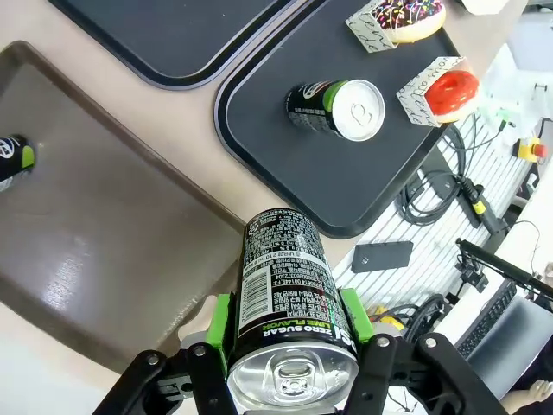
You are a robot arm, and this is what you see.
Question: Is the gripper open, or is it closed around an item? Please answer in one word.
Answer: Closed

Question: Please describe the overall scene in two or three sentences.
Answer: A gripper with green fingertips holds a black beverage can above a light-coloured table. Dark trays and a brownish metal pan lie on the table, with more cans and two doughnut-like items in patterned paper holders. Cables, a laptop and other equipment are visible in the background on the right.

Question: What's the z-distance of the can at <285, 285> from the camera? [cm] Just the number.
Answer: 12.5

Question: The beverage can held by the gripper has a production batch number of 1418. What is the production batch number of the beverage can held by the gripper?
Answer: The production batch number of the can is 1418.

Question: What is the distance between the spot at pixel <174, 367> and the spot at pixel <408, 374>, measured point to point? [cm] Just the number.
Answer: 8.5

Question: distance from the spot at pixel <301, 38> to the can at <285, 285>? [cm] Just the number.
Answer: 30.0

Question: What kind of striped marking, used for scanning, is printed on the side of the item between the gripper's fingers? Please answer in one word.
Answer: Barcode

